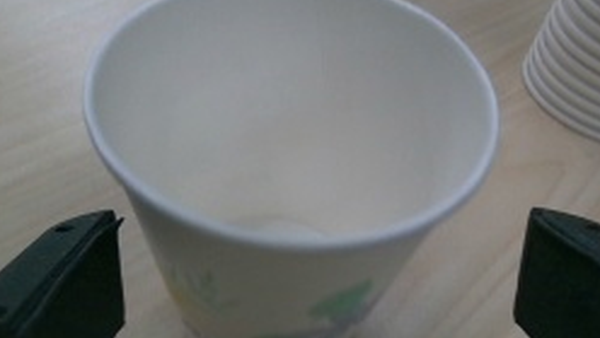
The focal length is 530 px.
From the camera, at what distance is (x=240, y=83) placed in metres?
0.135

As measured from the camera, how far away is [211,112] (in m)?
0.135

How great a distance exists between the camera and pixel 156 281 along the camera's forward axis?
155 millimetres

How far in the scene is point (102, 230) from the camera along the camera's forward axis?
0.284 feet

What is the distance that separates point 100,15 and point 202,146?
14.1 centimetres

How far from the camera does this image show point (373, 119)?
0.129 m

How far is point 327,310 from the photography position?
0.100 m

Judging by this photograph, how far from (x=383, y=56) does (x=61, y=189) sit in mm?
116

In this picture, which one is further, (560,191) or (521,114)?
(521,114)

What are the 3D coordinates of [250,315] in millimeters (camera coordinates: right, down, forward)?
(-10, 28, 99)

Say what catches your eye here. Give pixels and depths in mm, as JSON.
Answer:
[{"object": "single paper cup", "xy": [291, 175], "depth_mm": 155}]

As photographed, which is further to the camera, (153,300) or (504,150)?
(504,150)

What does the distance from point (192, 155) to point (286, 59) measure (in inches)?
1.36

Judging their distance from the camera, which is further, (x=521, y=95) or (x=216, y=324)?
(x=521, y=95)

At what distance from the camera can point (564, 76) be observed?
21.6 centimetres

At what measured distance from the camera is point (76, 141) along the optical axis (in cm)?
19.0

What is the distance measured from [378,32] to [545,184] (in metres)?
0.110

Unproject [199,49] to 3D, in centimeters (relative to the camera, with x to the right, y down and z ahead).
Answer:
(-2.4, -2.8, 12.5)
